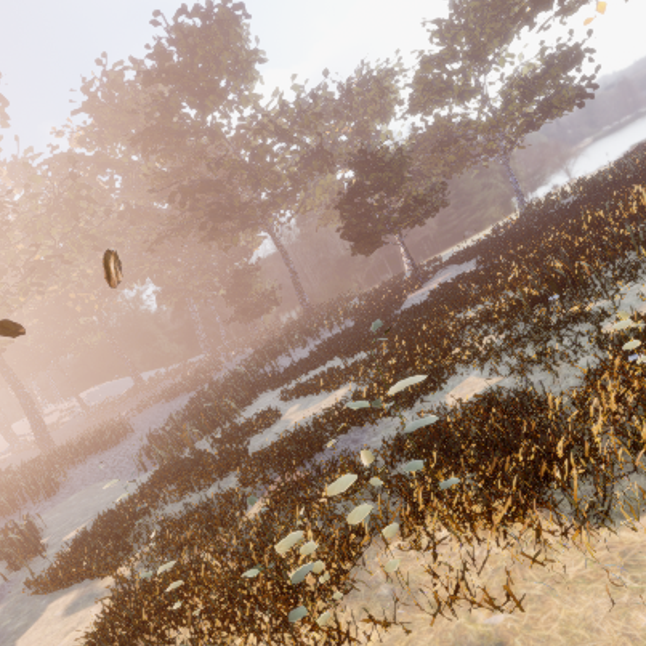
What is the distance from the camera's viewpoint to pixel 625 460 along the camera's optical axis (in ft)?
21.2

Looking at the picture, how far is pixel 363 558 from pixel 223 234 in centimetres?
3948

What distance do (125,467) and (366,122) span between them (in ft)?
129

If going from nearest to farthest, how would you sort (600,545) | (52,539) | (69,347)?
(600,545) → (52,539) → (69,347)

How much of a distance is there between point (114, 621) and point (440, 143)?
4297 centimetres

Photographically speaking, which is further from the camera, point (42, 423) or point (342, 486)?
point (42, 423)

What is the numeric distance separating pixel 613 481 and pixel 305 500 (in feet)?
17.8

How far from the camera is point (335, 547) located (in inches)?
277

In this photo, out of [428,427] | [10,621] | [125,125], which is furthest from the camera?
[125,125]

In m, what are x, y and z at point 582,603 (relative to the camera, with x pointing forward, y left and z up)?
(4.90, -2.52, -2.75)

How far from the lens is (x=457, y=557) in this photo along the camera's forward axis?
627 cm

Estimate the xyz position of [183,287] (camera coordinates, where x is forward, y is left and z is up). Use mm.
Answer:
(66889, 18385, 4369)

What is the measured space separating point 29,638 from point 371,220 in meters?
27.9

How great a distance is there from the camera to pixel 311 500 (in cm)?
960

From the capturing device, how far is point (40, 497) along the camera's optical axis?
2726 centimetres

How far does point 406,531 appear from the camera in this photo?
7.30 m

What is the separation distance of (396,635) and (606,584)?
2237 mm

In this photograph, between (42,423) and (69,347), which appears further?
(69,347)

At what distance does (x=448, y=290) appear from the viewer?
23.7m

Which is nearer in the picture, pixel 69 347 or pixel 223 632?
pixel 223 632

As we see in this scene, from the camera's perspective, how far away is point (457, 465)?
316 inches

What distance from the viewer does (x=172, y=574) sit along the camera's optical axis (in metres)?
9.01

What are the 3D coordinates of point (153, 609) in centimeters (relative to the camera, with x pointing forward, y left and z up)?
(795, 282, -475)
